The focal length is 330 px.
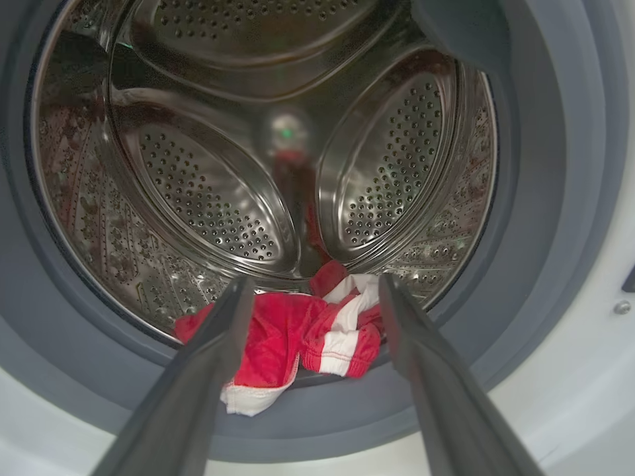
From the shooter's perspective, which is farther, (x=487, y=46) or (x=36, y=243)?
(x=36, y=243)

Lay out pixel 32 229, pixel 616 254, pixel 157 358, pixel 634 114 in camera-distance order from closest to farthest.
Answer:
pixel 634 114, pixel 616 254, pixel 32 229, pixel 157 358

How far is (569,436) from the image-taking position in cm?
19.9

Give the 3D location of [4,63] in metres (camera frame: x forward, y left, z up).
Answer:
(0.136, 0.145, 0.081)

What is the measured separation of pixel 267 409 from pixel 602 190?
24.7 cm

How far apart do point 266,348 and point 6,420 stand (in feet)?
0.571

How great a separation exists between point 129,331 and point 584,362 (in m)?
0.309

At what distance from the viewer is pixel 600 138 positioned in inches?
4.43

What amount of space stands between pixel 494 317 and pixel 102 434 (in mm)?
253

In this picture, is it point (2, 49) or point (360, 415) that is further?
point (360, 415)

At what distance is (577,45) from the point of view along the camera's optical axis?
0.317 feet

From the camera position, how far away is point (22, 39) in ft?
0.454

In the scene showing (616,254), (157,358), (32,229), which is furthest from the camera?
(157,358)

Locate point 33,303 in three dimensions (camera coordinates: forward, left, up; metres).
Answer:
(0.188, 0.174, -0.040)

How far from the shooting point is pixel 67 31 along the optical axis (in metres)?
0.175

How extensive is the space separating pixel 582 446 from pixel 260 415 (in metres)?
0.216

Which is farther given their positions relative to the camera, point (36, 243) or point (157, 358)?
point (157, 358)

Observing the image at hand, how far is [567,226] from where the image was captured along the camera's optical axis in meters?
0.134

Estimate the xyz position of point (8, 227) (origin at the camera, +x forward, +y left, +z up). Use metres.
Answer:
(0.174, 0.177, 0.006)

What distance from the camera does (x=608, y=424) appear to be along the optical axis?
187 mm

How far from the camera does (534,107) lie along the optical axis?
0.126 metres

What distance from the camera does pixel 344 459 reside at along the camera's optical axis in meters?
0.227

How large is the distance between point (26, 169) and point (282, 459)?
251mm
